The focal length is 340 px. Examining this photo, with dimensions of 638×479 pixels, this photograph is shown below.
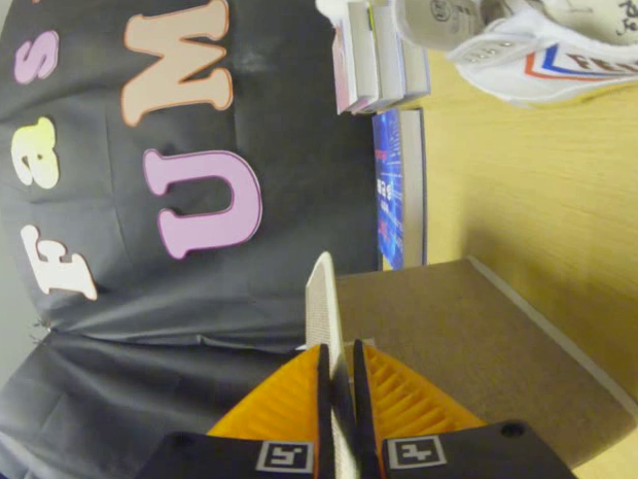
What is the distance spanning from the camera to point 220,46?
68.4cm

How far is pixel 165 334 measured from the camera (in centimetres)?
99.9

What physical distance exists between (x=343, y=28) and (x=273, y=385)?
517mm

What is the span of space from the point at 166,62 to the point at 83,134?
34.1 cm

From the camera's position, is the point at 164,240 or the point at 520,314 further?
the point at 164,240

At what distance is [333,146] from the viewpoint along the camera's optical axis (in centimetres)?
79.4

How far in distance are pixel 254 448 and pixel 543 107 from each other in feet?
0.916

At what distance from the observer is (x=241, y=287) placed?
0.939 meters

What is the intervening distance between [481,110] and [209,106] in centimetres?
67.3

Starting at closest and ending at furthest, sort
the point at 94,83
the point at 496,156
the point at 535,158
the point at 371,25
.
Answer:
the point at 535,158
the point at 496,156
the point at 371,25
the point at 94,83

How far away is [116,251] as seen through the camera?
2.928ft

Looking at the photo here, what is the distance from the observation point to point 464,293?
260 millimetres

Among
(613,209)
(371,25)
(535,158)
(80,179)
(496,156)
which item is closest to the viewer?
(613,209)

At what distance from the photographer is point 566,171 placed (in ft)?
0.611

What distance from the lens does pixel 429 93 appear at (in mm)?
383

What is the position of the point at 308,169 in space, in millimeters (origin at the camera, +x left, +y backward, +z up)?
(28, -816, 197)

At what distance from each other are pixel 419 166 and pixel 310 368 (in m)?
0.390

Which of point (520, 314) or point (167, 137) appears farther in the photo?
point (167, 137)

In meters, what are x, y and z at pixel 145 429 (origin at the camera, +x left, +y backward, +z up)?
(0.482, -0.695, -0.605)

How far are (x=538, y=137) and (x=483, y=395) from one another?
214 mm

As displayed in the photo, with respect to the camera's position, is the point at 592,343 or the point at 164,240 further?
the point at 164,240

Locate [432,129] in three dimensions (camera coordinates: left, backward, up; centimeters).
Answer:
(-15.1, -40.9, 16.7)

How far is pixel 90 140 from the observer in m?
0.763
